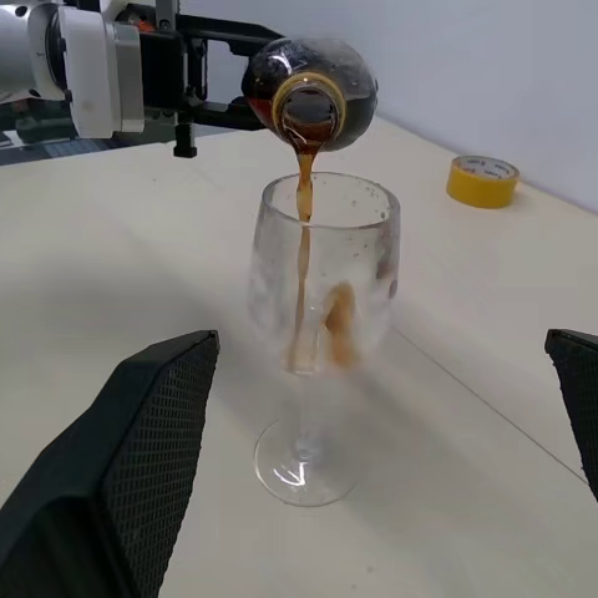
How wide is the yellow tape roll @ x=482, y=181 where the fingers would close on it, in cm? 8.4
